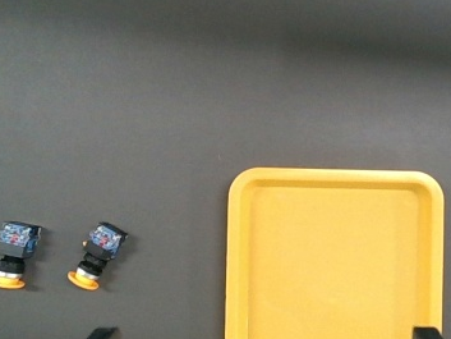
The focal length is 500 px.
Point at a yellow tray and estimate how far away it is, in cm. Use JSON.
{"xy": [335, 251], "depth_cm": 62.9}
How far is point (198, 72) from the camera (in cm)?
63.6
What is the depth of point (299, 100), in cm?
63.8
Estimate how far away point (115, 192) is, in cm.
63.0
